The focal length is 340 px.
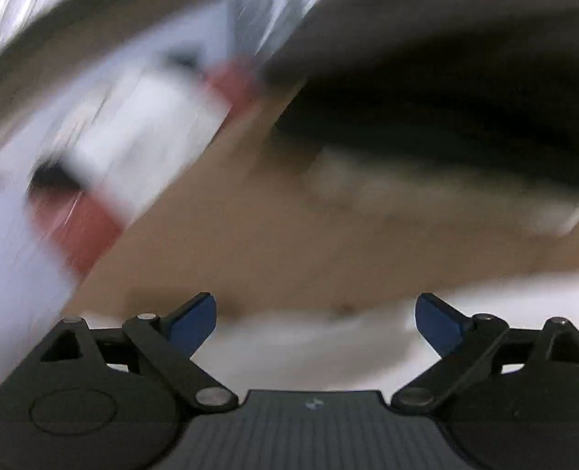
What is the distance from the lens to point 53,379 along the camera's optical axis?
6.0cm

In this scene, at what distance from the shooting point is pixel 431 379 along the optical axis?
2.59 inches

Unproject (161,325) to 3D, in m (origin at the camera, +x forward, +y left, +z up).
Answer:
(0.103, 0.041, -0.029)

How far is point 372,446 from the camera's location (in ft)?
0.164

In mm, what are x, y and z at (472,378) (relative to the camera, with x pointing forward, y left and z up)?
(66, -42, -33)

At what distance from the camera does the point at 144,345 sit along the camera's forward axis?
0.268 ft

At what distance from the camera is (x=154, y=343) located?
0.275 ft

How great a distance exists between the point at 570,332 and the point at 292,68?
245mm

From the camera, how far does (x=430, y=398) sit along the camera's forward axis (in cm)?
5.9

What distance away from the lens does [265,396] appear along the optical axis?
0.063 m

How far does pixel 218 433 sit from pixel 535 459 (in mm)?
57

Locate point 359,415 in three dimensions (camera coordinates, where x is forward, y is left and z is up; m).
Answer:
(0.057, -0.013, -0.034)

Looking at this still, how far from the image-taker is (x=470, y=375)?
0.066 metres

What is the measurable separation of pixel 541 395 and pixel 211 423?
6.7 centimetres

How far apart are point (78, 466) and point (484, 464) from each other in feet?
0.227

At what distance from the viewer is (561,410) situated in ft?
0.149

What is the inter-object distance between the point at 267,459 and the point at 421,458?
26 millimetres
